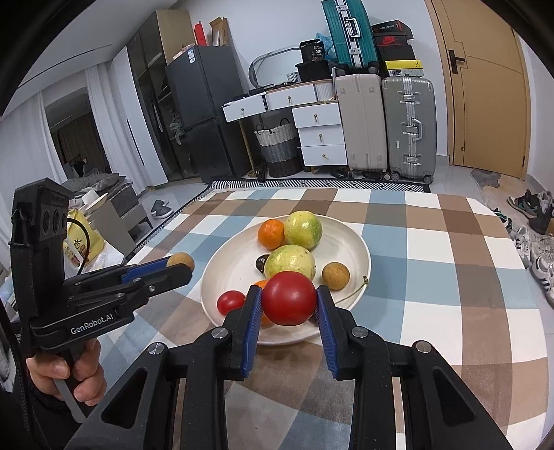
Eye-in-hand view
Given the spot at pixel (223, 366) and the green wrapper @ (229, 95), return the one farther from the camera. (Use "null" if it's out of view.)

null

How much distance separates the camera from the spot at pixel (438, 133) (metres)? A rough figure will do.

1.3

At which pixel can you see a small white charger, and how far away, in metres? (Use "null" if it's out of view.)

null

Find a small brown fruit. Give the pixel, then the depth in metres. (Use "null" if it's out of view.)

(335, 275), 0.2 meters

